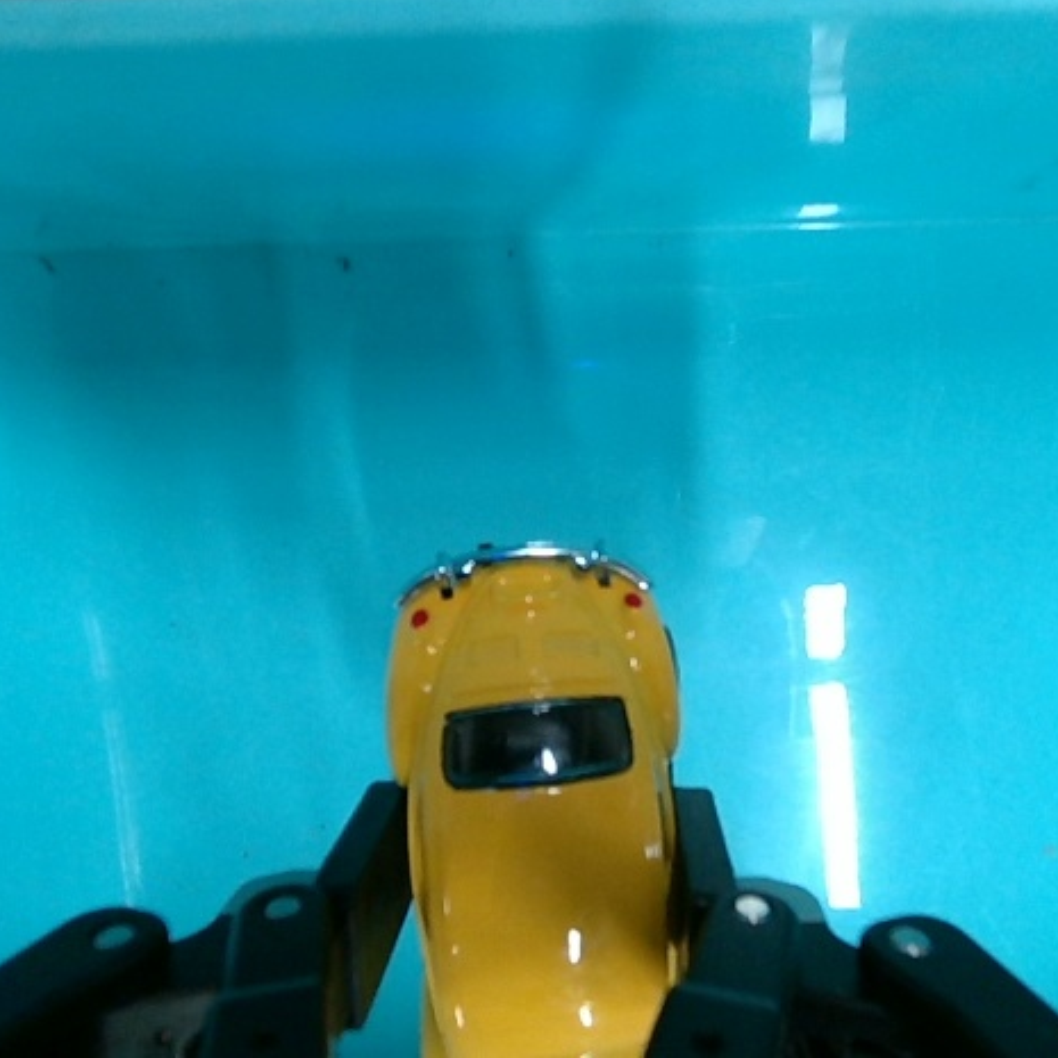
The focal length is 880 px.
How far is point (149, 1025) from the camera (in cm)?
10.3
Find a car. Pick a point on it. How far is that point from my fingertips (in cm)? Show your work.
Where the fingertips would meet: at (545, 836), depth ~ 16.4 cm
Car: at (533, 717), depth ~ 12.1 cm
Forward = object depth - fingertip depth = 12.1 - 16.4 = -4.3 cm
Right of the fingertips ~ 0.1 cm
Down from the fingertips ~ -3.2 cm
Total distance = sqrt(forward**2 + right**2 + down**2) = sqrt((-4.3)**2 + 0.1**2 + (-3.2)**2) = 5.4 cm
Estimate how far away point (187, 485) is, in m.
0.186
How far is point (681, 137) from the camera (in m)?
0.117
